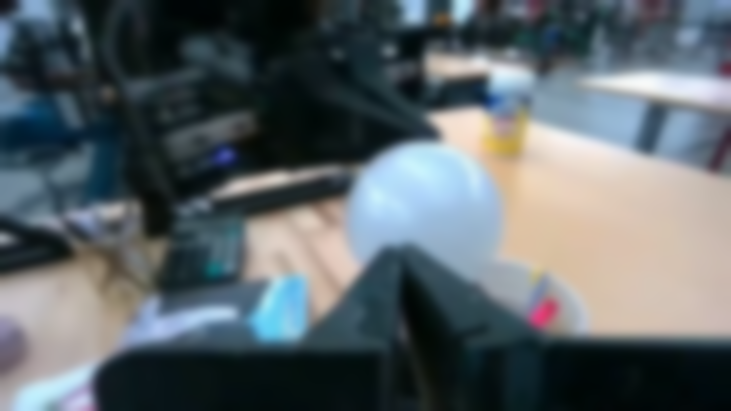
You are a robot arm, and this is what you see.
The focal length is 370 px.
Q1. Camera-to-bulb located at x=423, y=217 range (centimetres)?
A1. 12.4

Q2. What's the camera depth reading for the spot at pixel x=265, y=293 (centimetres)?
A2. 49.4

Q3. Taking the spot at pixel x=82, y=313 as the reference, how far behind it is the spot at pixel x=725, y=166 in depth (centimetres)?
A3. 169.6

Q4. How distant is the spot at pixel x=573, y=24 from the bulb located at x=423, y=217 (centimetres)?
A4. 396.9

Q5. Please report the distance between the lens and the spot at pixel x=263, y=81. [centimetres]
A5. 18.1

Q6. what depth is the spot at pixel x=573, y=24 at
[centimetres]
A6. 326.1

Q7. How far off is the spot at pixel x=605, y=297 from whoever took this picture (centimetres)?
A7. 49.2

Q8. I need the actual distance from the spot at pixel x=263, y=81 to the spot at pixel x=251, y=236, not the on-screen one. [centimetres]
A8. 49.0

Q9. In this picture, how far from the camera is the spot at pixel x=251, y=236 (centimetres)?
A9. 63.5

